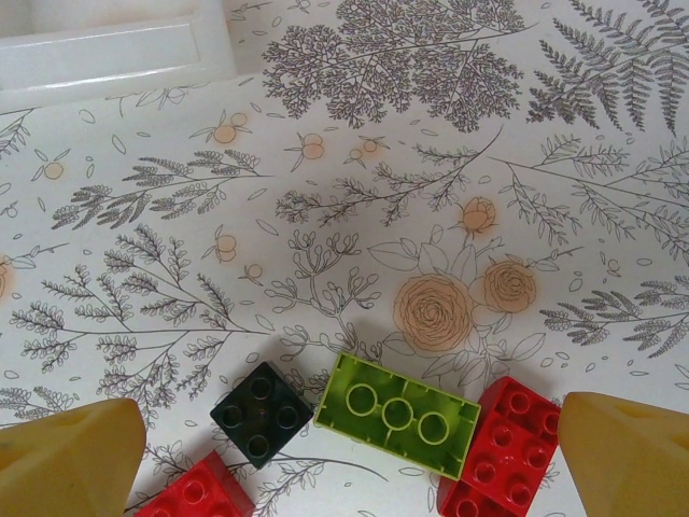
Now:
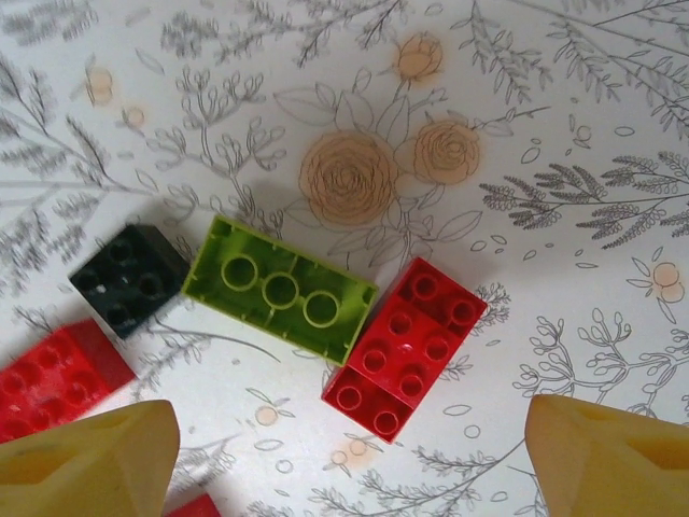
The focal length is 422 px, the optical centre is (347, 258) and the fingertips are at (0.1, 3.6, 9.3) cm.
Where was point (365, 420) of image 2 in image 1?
out of view
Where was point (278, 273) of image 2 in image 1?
[394, 398]
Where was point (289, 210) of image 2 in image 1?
[386, 341]
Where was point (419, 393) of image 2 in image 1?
[528, 501]
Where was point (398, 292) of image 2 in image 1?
[495, 408]
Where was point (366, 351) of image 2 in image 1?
[477, 464]
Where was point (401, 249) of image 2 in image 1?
[483, 369]
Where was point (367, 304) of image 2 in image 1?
[473, 420]
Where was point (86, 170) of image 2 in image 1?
[213, 317]
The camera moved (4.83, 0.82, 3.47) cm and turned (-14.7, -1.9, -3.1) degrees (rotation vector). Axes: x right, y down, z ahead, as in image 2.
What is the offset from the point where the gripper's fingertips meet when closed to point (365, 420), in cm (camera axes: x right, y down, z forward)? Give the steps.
Same point in image 1: out of view, so can't triangulate
Depth by eye ≈ 15.4 cm
Right of the camera = (x − centre x) × depth / focal length = (365 − 347) × 15.4 / 422 = 0.7 cm
Down from the camera = (y − centre y) × depth / focal length = (420 − 258) × 15.4 / 422 = 5.9 cm
From the fingertips = (right, down, depth) − fingertips = (0.7, 5.9, 15.4) − (0.1, 3.6, 9.3) = (0.6, 2.3, 6.1) cm
Between the fingers? no
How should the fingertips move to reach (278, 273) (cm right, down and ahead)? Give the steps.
Same point in image 1: (394, 398)
Lens distortion: small
With the camera's turn undone = (394, 398) rotated by (14.7, 1.9, 3.1) degrees = (401, 288)
Disparity in x = 401 − 278 = 123 px
Pixels from centre = 401 − 347 = 54 px
Depth = (focal length × move right − pixels from centre × move ahead) / disparity = (422 × 4.83 − 54 × 3.47) / 123 = (2038.26 − 187.38) / 123 = 1850.88 / 123 = 15.0 cm
Right of the camera = (x − centre x) × depth / focal length = (278 − 347) × 15.0 / 422 = -2.5 cm
Down from the camera = (y − centre y) × depth / focal length = (273 − 258) × 15.0 / 422 = 0.5 cm
From the fingertips = (right, down, depth) − fingertips = (-2.5, 0.5, 15.0) − (0.1, 3.6, 9.3) = (-2.6, -3.1, 5.7) cm
Between the fingers? no
